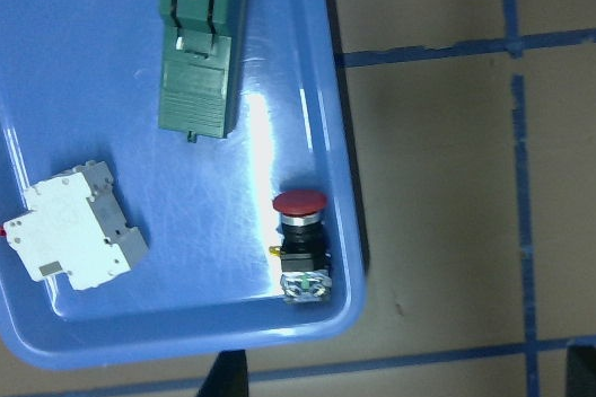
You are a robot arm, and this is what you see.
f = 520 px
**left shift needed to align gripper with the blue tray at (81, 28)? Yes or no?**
Yes.

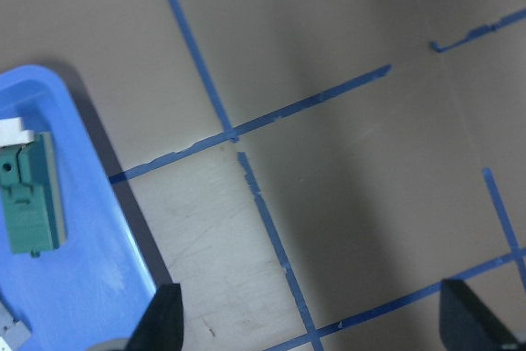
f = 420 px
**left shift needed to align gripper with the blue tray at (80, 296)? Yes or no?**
Yes.

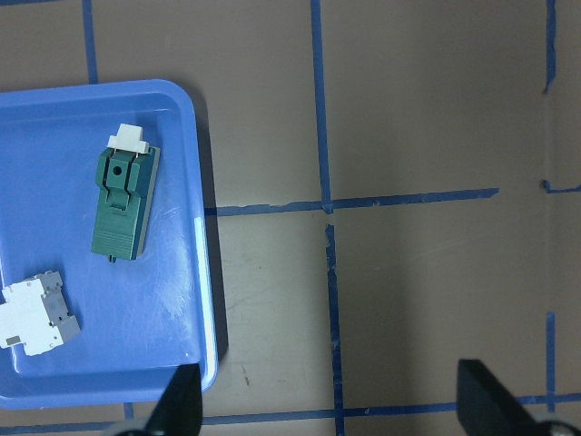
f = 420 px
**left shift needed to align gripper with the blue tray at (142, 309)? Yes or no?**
Yes.

